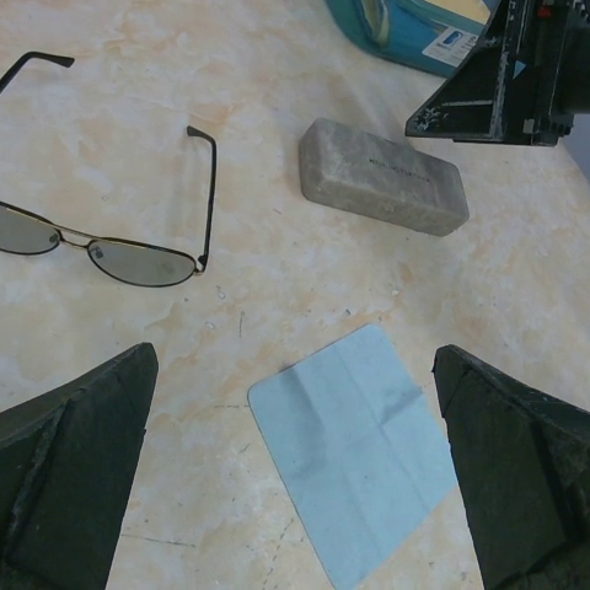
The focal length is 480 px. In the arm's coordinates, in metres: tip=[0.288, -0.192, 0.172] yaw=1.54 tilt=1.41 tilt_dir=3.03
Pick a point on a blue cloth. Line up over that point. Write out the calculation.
Blue cloth: pixel (358, 449)
Where the gripper would land: (181, 453)
Gap right in the picture: about 0.121 m
Gap up in the picture: about 0.014 m
Picture right, in the arm's axes = (cos(yaw), sin(yaw)) = (cos(1.54), sin(1.54)) = (0.031, 1.000)
Picture up, in the arm's axes = (-sin(yaw), cos(yaw)) = (-1.000, 0.031)
Move = gap right * picture right + gap up * picture up = 0.121 * (0.031, 1.000) + 0.014 * (-1.000, 0.031) = (-0.010, 0.121) m
Goal = tip + move = (0.288, -0.192) + (-0.010, 0.121) = (0.278, -0.071) m
Distance to move = sqrt((-0.010)^2 + 0.121^2) = 0.121 m
Lined up before moving (within 0.02 m)? 0.121 >= 0.02, so no
